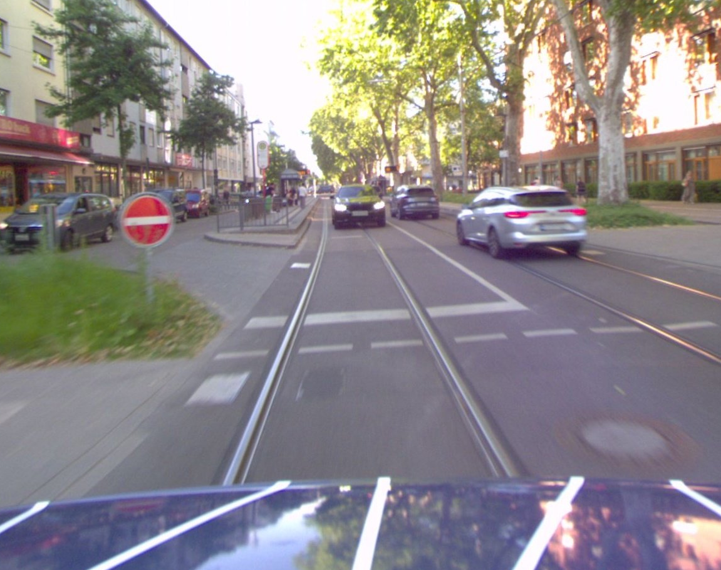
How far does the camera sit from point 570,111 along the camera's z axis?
147 feet

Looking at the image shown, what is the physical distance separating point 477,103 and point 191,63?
3359 cm

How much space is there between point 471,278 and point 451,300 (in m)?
1.83

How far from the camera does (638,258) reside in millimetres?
11668

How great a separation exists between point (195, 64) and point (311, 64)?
12.5 metres

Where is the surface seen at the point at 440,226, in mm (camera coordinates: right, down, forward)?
(3235, -2418, 22596)

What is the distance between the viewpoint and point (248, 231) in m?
20.4

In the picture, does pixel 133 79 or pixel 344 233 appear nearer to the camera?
pixel 344 233

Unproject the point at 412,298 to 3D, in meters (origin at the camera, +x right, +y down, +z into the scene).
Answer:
(0.80, 0.16, 8.58)

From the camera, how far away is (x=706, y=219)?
66.2 ft

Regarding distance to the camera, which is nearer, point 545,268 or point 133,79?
point 545,268

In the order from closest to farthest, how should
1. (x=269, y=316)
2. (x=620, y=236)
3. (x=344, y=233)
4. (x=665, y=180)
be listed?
(x=269, y=316) < (x=620, y=236) < (x=344, y=233) < (x=665, y=180)

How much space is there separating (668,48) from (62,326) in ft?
116

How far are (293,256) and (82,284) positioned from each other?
6430mm

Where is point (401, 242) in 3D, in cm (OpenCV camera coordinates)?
(123, -127, 1646)

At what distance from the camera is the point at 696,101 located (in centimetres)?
2934

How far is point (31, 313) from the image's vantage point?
7.01 metres

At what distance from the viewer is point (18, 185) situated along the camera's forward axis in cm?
2777

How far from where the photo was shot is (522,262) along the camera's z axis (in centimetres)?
1167

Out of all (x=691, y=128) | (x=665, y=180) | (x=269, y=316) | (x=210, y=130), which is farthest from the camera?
(x=210, y=130)

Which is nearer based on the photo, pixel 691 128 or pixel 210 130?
pixel 691 128

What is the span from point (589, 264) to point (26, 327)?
912cm

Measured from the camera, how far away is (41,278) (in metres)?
8.64
